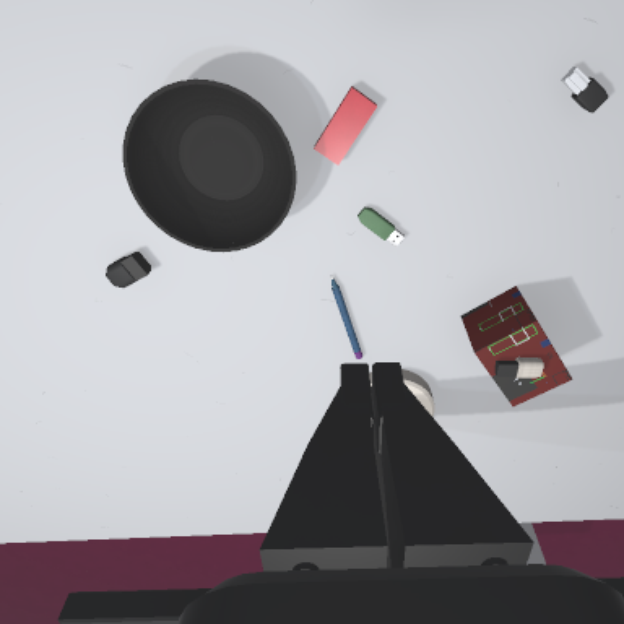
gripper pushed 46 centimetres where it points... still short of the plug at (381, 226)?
No
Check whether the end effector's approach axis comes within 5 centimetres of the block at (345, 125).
Yes
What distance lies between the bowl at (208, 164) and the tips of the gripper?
Approximately 29.5 centimetres
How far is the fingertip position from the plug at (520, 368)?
Approximately 29.2 centimetres
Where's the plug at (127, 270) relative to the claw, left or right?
Left
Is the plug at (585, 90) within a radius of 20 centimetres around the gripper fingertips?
No
